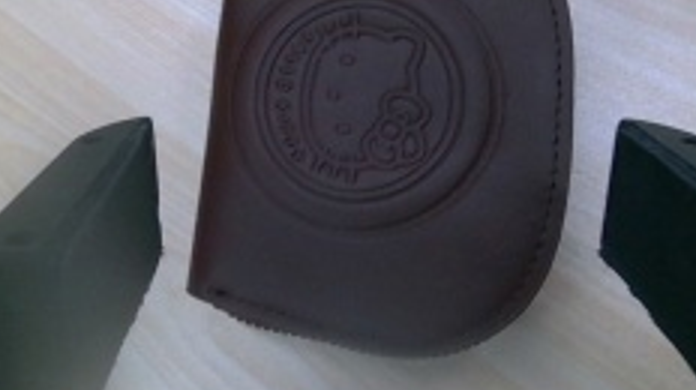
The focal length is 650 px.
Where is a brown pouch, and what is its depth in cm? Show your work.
Location: (388, 157)
Endpoints: (214, 99), (571, 142)
Size in pixels = √((571 - 214)² + (142 - 99)²) = 360 px
True size ≈ 8.3 cm
Depth = focal length · true size / size in pixels = 650 · 8.3 / 360 = 15.0 cm
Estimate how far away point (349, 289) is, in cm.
14.5
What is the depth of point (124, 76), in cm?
20.1
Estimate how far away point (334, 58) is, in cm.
15.3
